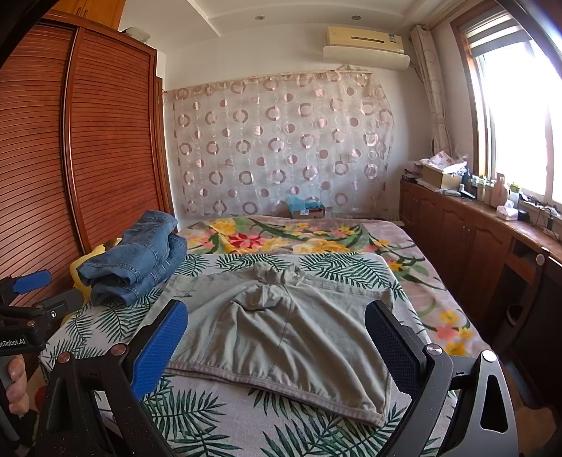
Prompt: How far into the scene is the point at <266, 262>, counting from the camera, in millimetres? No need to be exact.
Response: 408 mm

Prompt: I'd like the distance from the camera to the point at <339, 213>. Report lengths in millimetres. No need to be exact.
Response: 2118 mm

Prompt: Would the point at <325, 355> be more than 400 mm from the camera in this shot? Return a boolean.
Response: False

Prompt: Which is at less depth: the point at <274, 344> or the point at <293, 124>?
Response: The point at <274, 344>

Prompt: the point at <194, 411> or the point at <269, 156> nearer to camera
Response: The point at <194, 411>

